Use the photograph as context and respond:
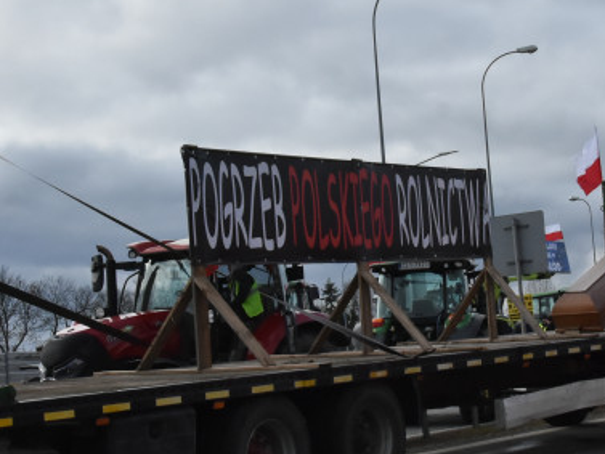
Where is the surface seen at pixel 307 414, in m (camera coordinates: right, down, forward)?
(0.04, 1.46, 9.69)

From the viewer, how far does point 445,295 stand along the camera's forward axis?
59.7 ft

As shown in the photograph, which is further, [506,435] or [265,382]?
[506,435]

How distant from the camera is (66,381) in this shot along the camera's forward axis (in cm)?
1016

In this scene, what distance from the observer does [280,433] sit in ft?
30.0

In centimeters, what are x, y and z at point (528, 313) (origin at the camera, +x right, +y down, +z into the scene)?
(236, 90, 1286)

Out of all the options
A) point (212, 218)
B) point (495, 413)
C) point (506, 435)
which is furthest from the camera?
point (506, 435)

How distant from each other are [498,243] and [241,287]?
7.35 m

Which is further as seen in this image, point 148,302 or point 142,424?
point 148,302

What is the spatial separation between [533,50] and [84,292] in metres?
15.3

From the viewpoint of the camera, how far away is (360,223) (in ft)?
36.8

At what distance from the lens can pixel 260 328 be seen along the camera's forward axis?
1213cm

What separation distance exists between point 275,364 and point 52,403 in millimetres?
2464

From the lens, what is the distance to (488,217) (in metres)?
12.8

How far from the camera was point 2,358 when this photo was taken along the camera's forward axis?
92.8ft

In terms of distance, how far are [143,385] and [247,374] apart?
2.85 feet

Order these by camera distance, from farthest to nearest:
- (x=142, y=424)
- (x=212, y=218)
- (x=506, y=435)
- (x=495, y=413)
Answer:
(x=506, y=435)
(x=495, y=413)
(x=212, y=218)
(x=142, y=424)

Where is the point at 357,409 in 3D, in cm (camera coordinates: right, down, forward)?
(43, 143, 973)

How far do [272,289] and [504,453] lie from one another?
303 centimetres

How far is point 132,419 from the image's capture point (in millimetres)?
8116

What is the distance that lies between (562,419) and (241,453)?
301 inches

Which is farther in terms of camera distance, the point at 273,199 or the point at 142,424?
the point at 273,199

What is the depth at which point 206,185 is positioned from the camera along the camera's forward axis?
9667 millimetres
